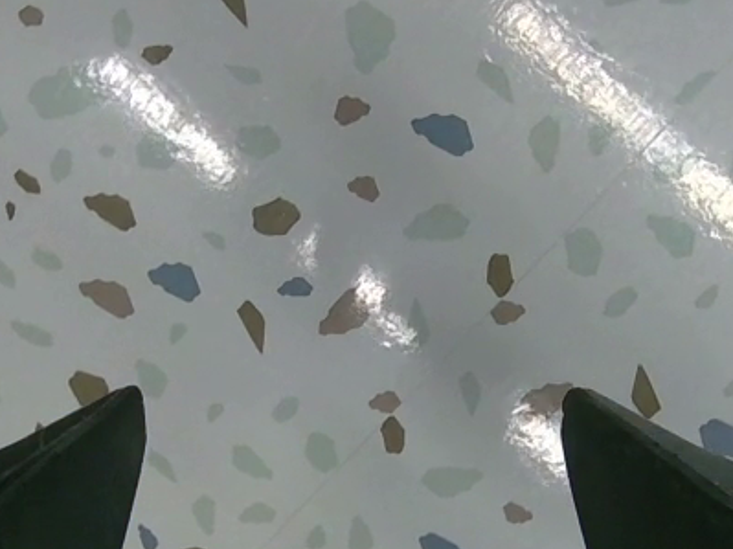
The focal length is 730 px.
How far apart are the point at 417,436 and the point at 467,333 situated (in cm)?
4.1

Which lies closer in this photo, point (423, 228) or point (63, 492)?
point (63, 492)

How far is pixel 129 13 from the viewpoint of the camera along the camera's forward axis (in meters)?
0.23

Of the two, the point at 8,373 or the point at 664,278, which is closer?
the point at 664,278

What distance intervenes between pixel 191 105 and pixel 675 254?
159 mm

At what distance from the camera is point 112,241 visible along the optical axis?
24.8cm

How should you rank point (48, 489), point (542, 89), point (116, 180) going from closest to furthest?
1. point (48, 489)
2. point (542, 89)
3. point (116, 180)

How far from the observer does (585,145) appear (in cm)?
22.1

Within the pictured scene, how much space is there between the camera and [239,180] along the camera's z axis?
0.781ft

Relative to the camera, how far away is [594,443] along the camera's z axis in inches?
5.09

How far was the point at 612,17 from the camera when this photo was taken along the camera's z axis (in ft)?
0.70

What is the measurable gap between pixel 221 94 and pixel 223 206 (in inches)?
1.40

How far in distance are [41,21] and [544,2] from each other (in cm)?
15.8

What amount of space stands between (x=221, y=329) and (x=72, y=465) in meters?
0.14

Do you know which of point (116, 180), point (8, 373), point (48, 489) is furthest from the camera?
point (8, 373)

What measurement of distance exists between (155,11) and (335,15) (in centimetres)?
5.7

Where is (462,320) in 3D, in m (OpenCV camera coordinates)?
(0.031, 0.015, 0.237)

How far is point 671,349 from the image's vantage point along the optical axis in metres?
0.23

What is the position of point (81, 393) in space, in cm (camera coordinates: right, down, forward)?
(-10.5, 4.4, 26.2)

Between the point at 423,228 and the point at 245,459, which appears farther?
the point at 245,459

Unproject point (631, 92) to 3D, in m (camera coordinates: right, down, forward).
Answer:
(0.078, -0.053, 0.217)

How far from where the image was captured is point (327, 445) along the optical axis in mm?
253

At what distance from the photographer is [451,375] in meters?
0.24
